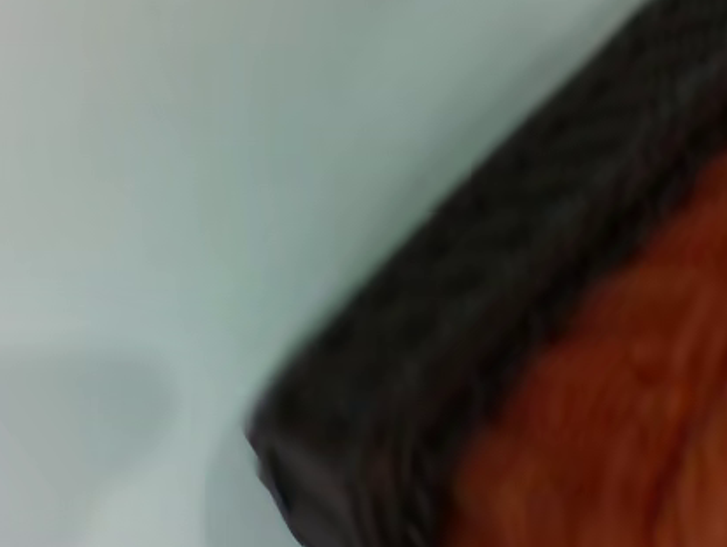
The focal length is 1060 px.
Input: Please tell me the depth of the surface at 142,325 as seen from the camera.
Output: 27.6 cm
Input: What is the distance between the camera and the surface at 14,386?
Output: 26.2 cm
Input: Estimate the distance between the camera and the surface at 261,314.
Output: 29.1 cm
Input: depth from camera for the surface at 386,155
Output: 29.9 cm
